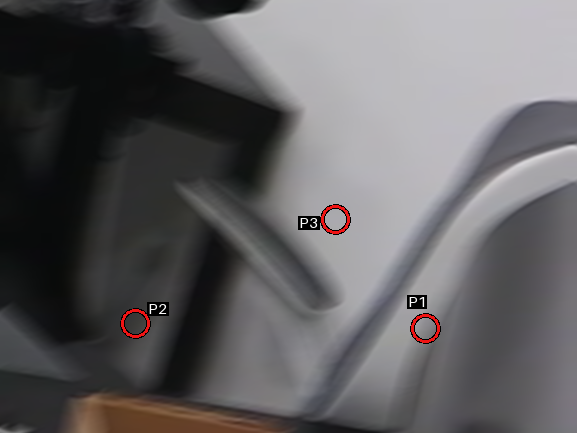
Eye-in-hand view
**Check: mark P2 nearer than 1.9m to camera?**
Yes.

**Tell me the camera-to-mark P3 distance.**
1.042m.

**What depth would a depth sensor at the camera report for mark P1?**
0.661m.

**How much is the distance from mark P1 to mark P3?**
0.389m.

